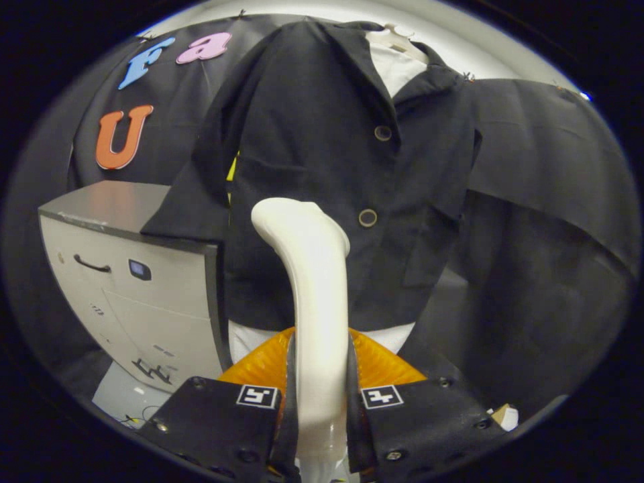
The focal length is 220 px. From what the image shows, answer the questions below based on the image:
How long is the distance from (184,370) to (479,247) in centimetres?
112.6

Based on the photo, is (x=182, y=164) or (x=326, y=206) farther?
(x=182, y=164)

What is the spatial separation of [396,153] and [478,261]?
2.494 ft

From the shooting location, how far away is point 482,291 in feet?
2.236

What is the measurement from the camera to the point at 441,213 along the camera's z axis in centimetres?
27.7

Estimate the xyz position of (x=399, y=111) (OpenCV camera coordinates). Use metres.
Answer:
(0.096, -0.189, 0.217)

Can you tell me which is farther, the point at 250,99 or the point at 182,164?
the point at 182,164

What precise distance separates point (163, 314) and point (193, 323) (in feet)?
0.224

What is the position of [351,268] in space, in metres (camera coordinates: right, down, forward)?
(0.035, 0.037, 0.260)

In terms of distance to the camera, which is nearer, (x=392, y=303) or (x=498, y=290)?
(x=392, y=303)

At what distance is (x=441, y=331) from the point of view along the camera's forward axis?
0.817 meters

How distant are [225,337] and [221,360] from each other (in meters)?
0.097

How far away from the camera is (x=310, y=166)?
0.746 feet

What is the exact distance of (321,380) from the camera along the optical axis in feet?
0.276

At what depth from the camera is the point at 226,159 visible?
280mm

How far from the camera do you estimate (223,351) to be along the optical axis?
35.5cm

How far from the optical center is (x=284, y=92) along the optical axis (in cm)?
19.9
